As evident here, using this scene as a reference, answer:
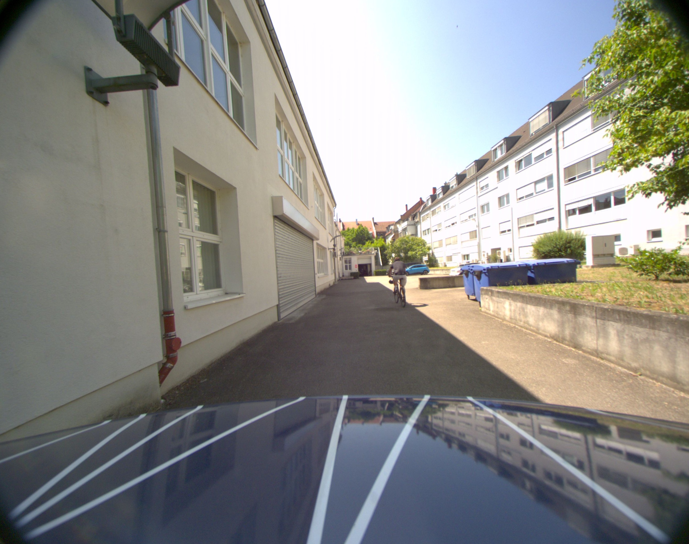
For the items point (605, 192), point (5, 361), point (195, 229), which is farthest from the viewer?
point (605, 192)

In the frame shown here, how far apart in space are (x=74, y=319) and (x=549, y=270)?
905 centimetres

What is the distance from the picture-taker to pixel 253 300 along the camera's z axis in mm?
5756

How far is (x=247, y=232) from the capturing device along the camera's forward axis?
558 centimetres

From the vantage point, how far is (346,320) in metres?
7.58

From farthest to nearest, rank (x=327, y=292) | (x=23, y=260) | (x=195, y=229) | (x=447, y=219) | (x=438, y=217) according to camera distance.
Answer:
(x=438, y=217) → (x=447, y=219) → (x=327, y=292) → (x=195, y=229) → (x=23, y=260)

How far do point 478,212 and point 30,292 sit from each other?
37.9m

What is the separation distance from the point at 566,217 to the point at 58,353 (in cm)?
2858

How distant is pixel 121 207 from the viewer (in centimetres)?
253

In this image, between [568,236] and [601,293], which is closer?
[601,293]

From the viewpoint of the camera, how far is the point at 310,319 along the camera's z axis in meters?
8.23

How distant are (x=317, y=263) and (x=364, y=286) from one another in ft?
14.7

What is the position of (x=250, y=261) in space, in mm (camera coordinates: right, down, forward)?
(-2230, -316, 5643)

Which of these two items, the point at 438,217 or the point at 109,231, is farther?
the point at 438,217

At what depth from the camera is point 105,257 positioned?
2.33 meters

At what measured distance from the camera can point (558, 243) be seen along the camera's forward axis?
16.1 m

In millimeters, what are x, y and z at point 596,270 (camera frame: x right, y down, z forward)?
(12709, -226, 12267)

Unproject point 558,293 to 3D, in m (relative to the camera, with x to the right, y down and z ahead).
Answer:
(4.71, 0.41, 5.35)

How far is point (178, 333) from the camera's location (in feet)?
11.0

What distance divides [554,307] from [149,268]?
6.05 m

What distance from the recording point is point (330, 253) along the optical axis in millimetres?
22741

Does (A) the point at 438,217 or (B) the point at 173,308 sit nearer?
(B) the point at 173,308

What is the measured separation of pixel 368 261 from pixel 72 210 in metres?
41.8
